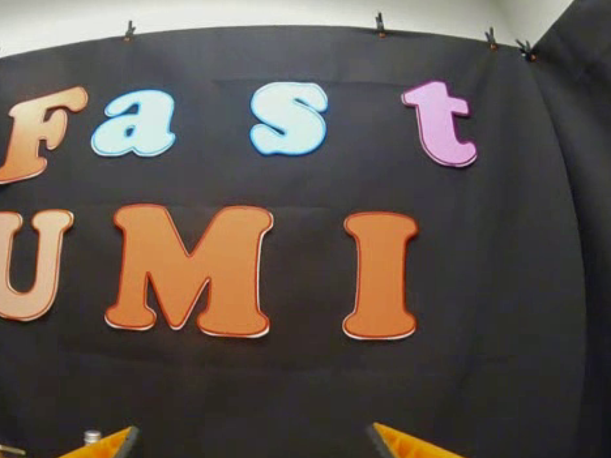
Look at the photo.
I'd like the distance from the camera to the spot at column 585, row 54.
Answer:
85.5cm
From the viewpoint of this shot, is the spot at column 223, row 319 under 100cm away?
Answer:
yep
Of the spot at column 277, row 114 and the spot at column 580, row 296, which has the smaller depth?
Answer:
the spot at column 580, row 296
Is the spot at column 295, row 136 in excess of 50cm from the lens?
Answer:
yep
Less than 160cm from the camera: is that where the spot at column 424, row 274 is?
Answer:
yep
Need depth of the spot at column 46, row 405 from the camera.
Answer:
80.9cm
